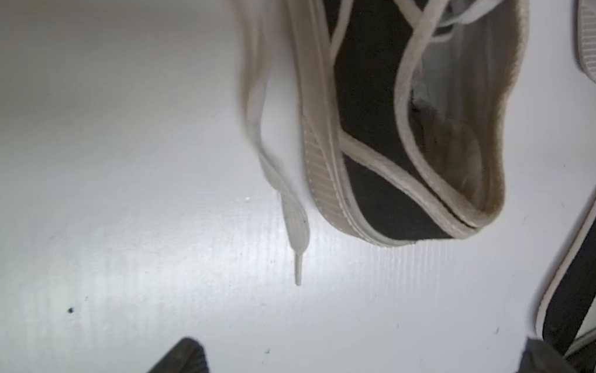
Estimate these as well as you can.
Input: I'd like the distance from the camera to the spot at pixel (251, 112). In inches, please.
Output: 7.5 in
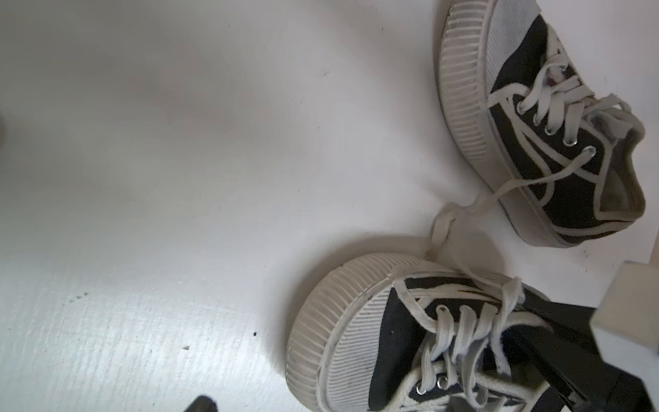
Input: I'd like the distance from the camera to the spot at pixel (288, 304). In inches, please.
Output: 7.8 in
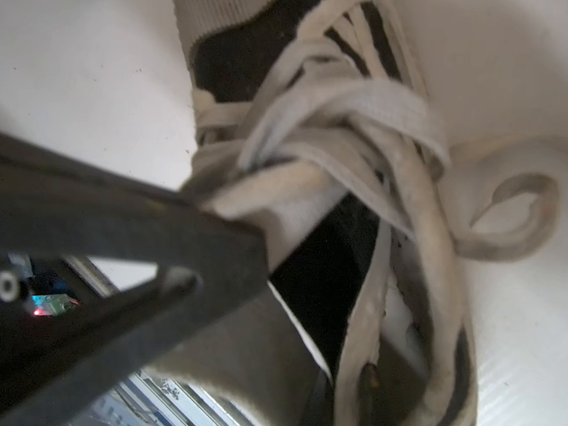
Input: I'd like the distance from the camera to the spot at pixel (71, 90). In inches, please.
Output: 8.7 in
